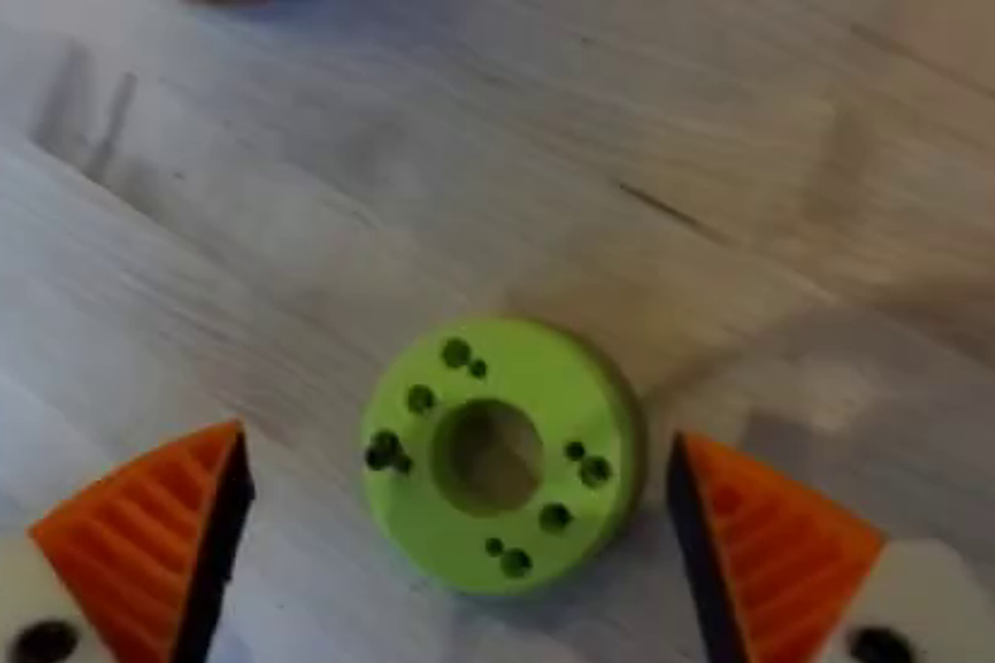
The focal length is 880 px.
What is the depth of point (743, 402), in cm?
26.3
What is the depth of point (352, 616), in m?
0.32
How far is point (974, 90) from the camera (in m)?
0.24
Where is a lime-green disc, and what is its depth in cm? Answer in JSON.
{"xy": [501, 375], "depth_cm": 27.1}
